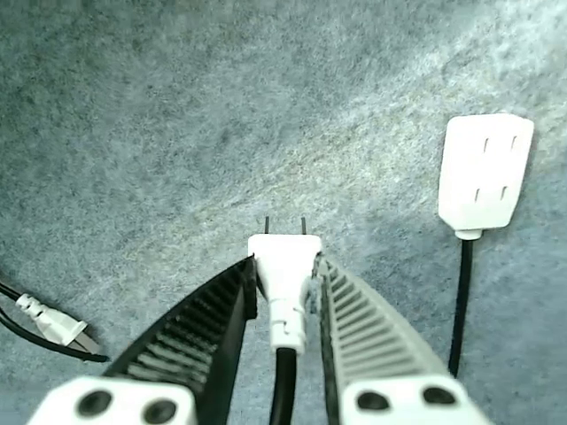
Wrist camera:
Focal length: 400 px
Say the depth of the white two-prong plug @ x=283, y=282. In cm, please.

12.6

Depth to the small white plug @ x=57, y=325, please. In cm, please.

22.8

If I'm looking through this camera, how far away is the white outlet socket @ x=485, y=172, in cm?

17.2

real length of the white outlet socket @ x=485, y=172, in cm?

5.1

